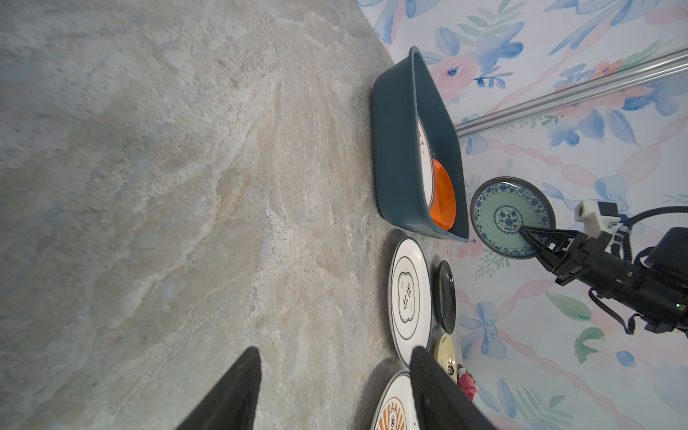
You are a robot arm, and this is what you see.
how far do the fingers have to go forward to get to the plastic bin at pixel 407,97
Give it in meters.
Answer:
around 0.274 meters
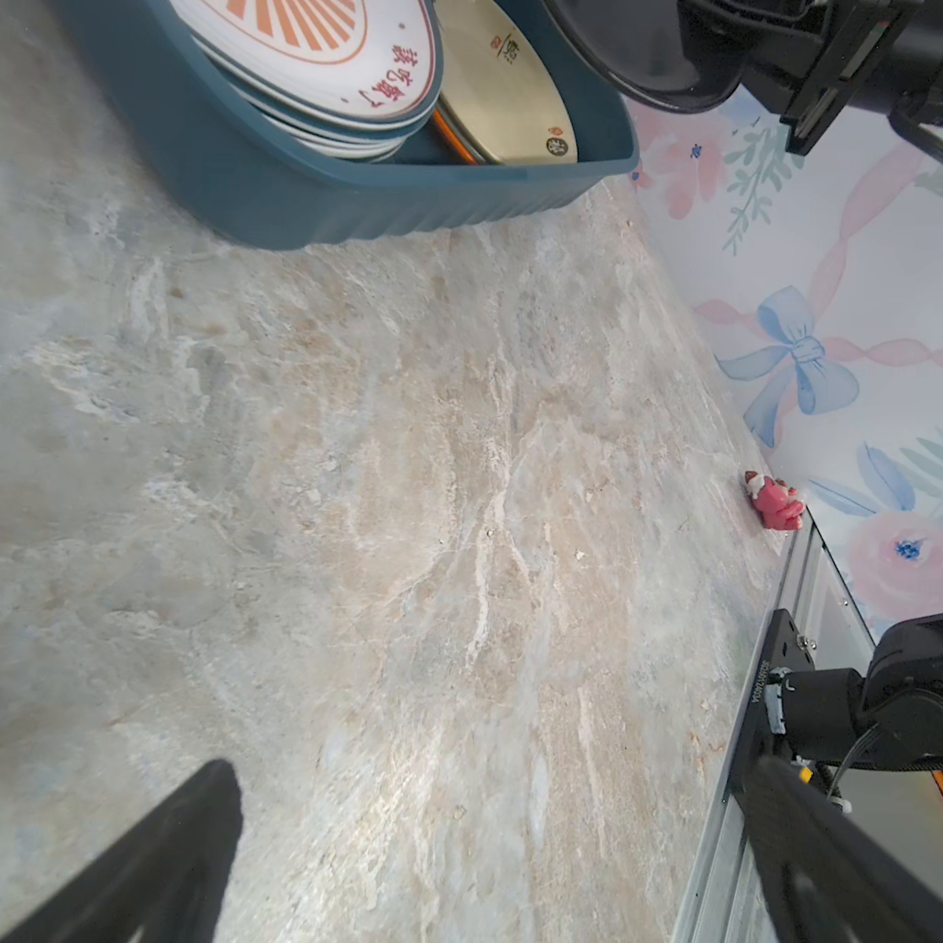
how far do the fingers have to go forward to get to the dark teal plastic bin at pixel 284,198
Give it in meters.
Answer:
around 0.151 meters
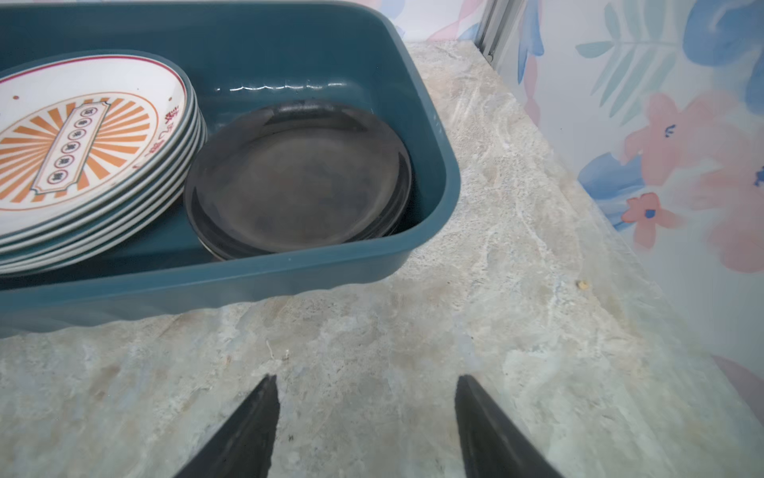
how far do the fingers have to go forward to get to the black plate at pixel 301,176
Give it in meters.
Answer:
around 0.140 meters
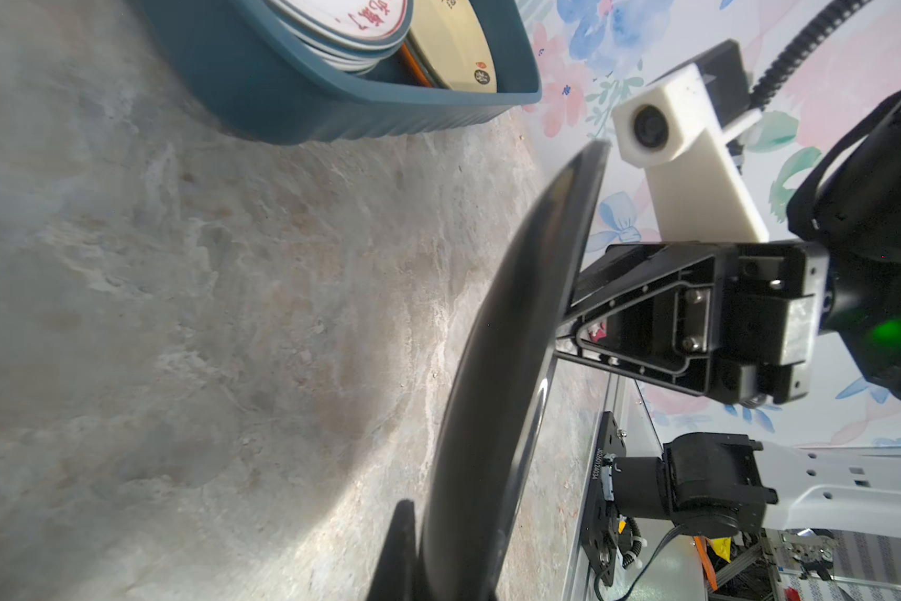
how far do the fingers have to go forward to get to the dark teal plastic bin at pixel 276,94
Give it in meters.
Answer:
around 0.099 meters
